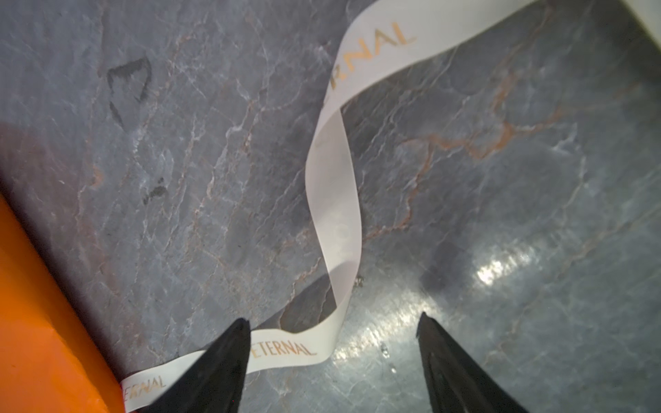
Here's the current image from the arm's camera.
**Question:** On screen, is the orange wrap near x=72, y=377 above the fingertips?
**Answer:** no

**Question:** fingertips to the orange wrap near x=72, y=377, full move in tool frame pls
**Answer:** left: 220 mm, then down: 128 mm, then forward: 53 mm

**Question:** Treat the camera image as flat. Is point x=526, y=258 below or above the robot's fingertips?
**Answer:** above

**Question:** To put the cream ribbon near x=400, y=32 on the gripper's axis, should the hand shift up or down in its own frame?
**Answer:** up

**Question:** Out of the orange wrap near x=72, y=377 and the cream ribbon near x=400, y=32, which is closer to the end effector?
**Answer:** cream ribbon

